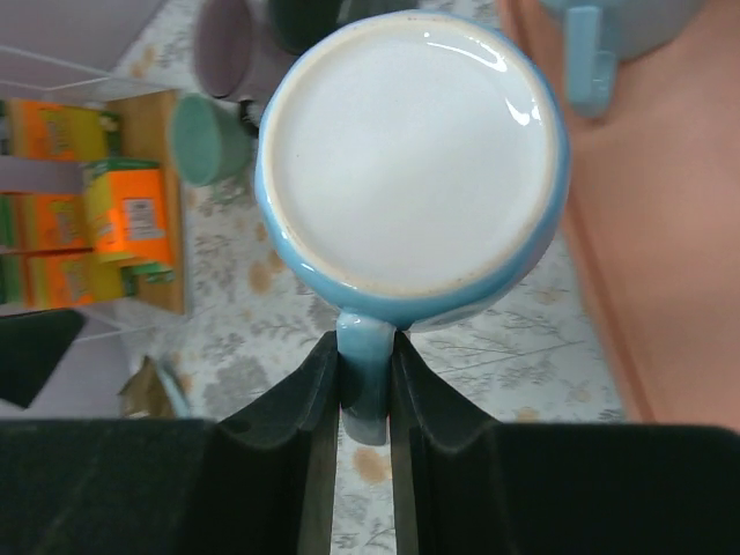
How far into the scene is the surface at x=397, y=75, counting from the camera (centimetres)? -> Depth: 11.1 cm.
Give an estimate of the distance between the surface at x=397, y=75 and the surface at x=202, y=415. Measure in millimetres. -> 627 mm or so.
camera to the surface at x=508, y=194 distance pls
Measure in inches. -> Close to 4.2 in.
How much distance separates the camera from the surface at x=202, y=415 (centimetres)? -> 63.8 cm, roughly.
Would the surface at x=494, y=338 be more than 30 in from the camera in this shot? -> no
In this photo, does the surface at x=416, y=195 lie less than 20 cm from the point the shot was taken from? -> yes
